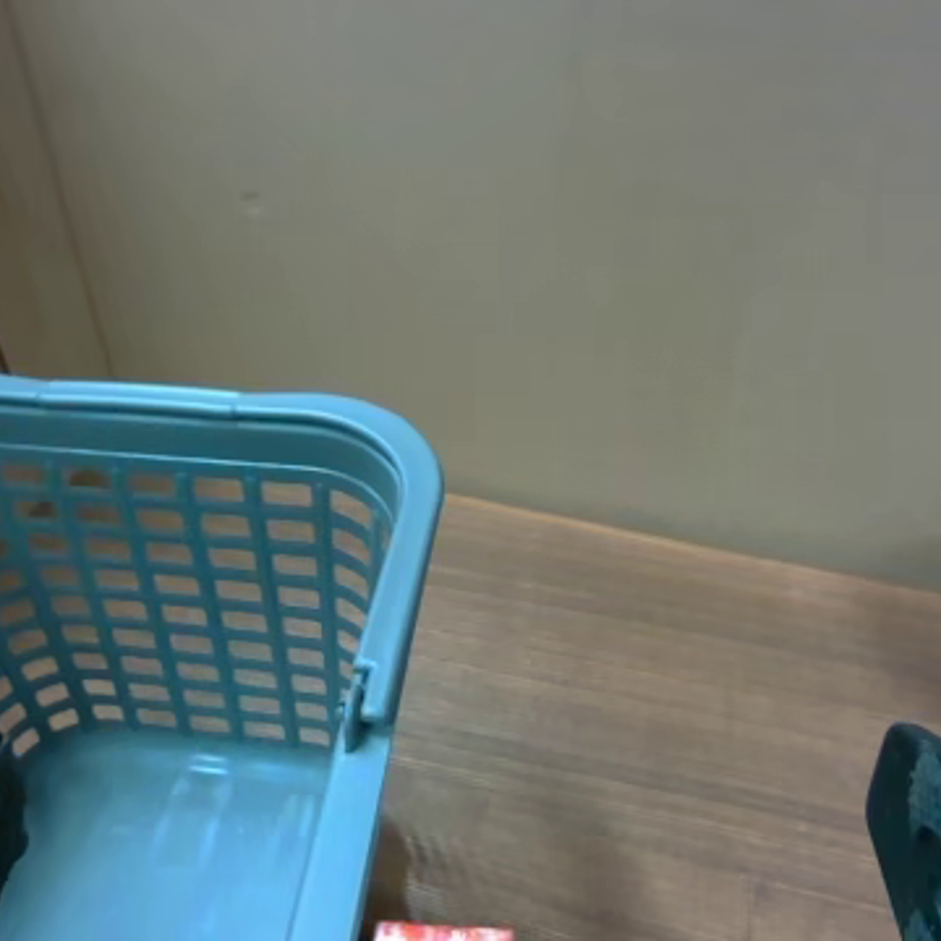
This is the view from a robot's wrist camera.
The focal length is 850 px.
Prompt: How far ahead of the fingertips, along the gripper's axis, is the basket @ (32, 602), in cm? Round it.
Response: Approximately 32 centimeters.

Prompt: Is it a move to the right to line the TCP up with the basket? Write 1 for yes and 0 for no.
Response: 0

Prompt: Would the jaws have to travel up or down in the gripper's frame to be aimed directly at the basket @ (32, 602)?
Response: Down.

